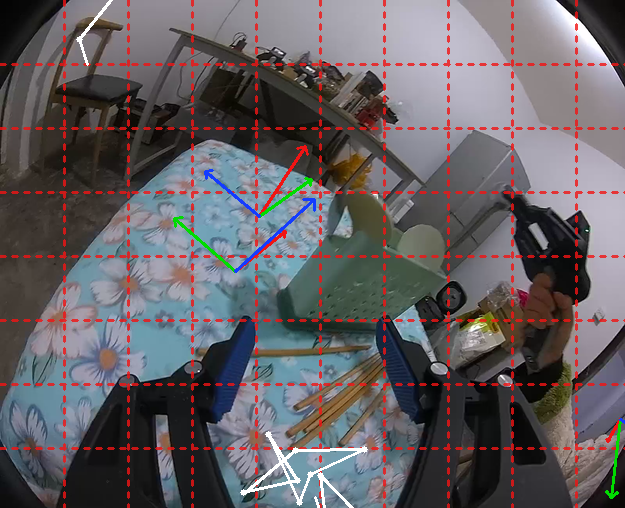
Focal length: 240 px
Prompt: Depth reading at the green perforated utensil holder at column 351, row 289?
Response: About 25.1 cm

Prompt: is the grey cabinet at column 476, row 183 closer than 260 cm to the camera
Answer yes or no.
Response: Yes

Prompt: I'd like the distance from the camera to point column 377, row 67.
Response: About 149.8 cm

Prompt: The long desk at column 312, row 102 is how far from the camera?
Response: About 71.1 cm

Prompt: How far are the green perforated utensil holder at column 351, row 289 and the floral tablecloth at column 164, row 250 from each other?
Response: About 20.4 cm

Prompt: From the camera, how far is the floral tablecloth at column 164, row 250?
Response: About 21.9 cm

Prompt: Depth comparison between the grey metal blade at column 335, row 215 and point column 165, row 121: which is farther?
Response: Point column 165, row 121

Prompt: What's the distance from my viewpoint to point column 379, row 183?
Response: About 217.7 cm

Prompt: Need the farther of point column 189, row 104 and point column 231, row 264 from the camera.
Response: Point column 189, row 104

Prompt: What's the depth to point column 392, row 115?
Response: About 163.2 cm

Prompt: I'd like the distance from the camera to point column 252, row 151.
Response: About 109.5 cm

